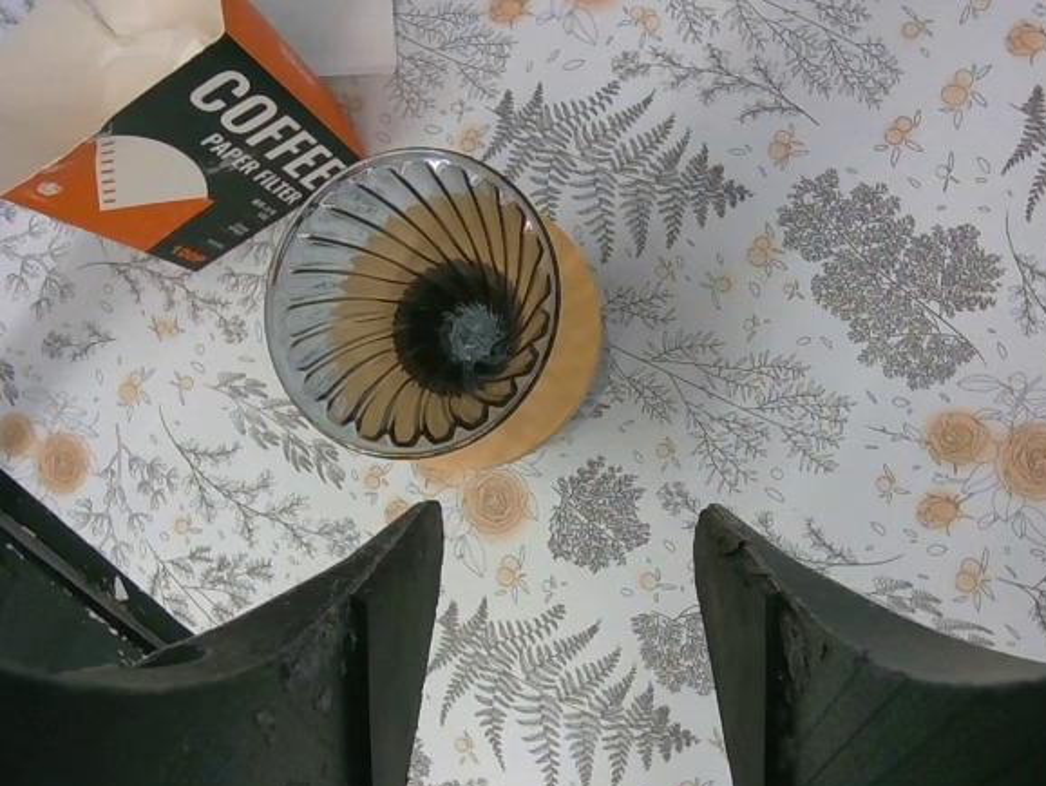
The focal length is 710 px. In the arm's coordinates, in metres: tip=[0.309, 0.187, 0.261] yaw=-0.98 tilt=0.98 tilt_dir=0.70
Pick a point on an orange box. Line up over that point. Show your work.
Orange box: pixel (167, 127)
Spot straight below the gripper: (640, 505)
Error right in the picture ~ -0.212 m
Error up in the picture ~ 0.179 m
Picture right, in the arm's axes = (cos(yaw), sin(yaw)) = (cos(-0.98), sin(-0.98)) = (0.557, -0.830)
Picture up, in the arm's axes = (-sin(yaw), cos(yaw)) = (0.830, 0.557)
Move = error right * picture right + error up * picture up = -0.212 * (0.557, -0.830) + 0.179 * (0.830, 0.557) = (0.030, 0.276) m
New position = tip + move = (0.309, 0.187) + (0.030, 0.276) = (0.339, 0.463) m
Distance to move = sqrt(0.030**2 + 0.276**2) = 0.278 m
Lined up already (within 0.02 m)? 0.278 >= 0.02, so no
